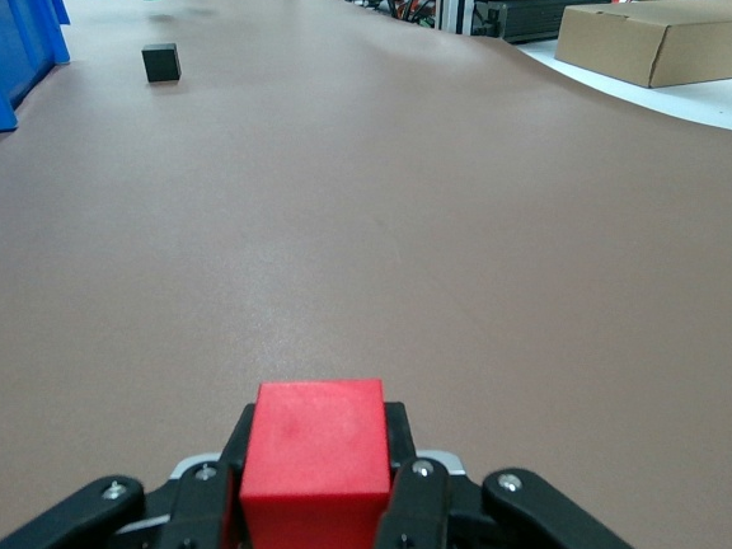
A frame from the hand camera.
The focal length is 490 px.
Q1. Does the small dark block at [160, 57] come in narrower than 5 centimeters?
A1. yes

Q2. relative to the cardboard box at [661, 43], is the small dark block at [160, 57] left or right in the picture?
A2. left

